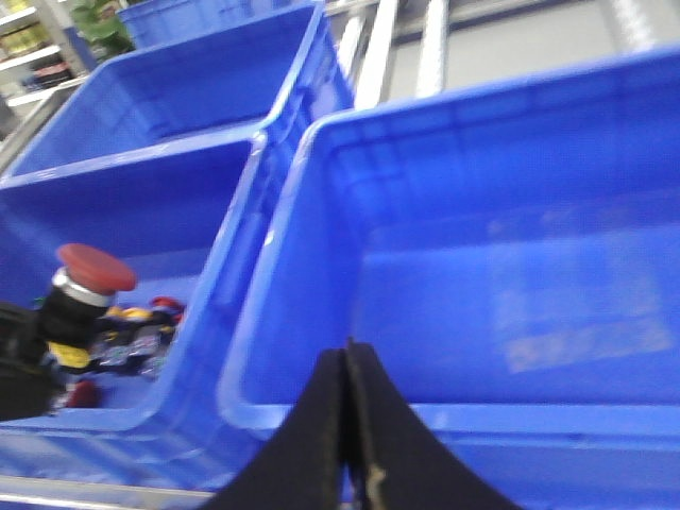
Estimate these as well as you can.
Distance of pixel (x=565, y=480) from the lens, in millimetres? Tell me briefly.
Answer: 320 mm from the camera.
Work out which of pixel (x=640, y=495) and pixel (x=177, y=347) is closer to the camera. Answer in a sentence.
Answer: It looks like pixel (x=640, y=495) is nearer.
Which is at less depth: pixel (x=371, y=224) or pixel (x=39, y=215)? Tell me briefly.
Answer: Pixel (x=371, y=224), I think.
